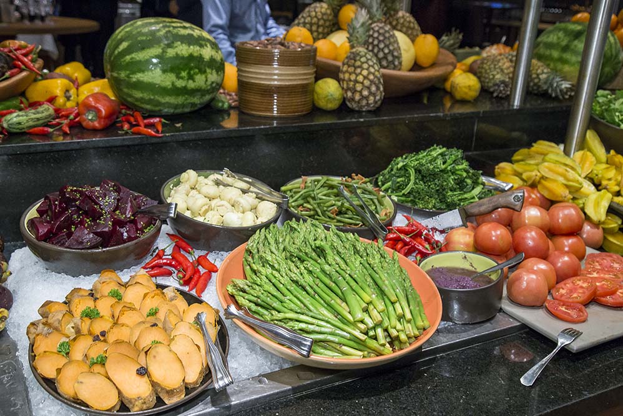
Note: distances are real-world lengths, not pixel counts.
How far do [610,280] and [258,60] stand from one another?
192cm

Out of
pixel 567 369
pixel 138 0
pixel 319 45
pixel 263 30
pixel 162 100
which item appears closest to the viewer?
pixel 567 369

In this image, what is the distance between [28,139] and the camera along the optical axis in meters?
2.31

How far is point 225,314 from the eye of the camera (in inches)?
58.7

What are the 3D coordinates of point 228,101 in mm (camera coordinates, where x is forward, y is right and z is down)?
(3035, -486, -621)

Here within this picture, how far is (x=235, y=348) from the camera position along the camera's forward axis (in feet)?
5.34

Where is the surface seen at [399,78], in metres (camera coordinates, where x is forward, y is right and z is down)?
(3.21, 0.54, -0.80)

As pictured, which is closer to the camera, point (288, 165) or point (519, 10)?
point (288, 165)

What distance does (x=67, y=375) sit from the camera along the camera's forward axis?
4.17 ft

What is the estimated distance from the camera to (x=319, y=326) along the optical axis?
150cm

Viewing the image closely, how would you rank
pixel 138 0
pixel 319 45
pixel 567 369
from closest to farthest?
pixel 567 369 < pixel 319 45 < pixel 138 0

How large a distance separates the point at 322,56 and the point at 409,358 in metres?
2.20

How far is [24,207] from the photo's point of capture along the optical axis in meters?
2.36

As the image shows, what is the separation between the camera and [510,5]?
7.77m

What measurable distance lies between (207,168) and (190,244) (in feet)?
1.98

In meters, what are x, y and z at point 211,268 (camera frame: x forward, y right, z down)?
(2.08, -0.40, 0.24)

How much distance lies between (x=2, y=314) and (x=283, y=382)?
91 cm

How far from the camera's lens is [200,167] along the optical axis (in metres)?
2.67

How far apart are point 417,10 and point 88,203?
597 centimetres

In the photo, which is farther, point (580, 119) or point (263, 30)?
point (263, 30)

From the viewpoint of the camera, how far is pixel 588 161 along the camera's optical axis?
2.72 m

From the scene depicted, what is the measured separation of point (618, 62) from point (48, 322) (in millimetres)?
3975

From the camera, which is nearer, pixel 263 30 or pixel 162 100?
pixel 162 100
